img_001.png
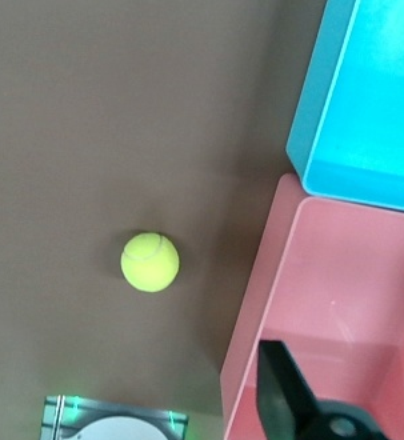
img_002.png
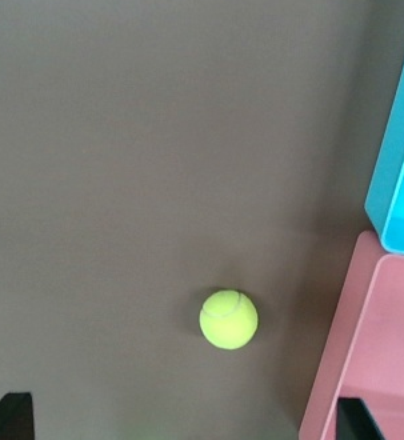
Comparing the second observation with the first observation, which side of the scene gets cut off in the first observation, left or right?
Left.
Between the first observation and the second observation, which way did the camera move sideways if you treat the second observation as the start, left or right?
Right.
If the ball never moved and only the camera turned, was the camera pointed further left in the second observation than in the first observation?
Yes.
